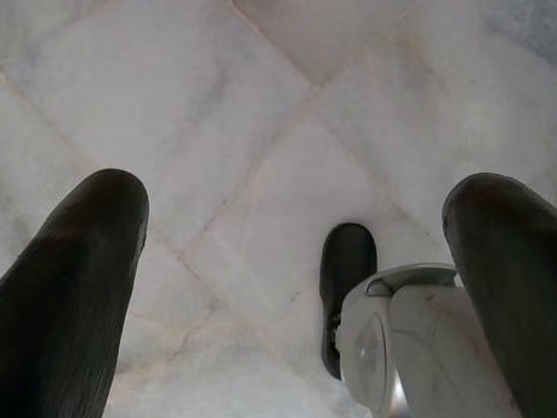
Input: What's the depth of the spot at (89,231) in this frame? [cm]
Output: 7 centimetres
Input: What's the distance from my viewpoint to the spot at (111,123)? [cm]
Output: 65 centimetres
Input: Depth estimate for the spot at (195,44), please. [cm]
Output: 64 centimetres
Input: Estimate the distance between the camera and the spot at (428,12). [cm]
Output: 63 centimetres
Input: How far does the spot at (398,178) lie from the point of view of this shot? [cm]
Output: 63 centimetres
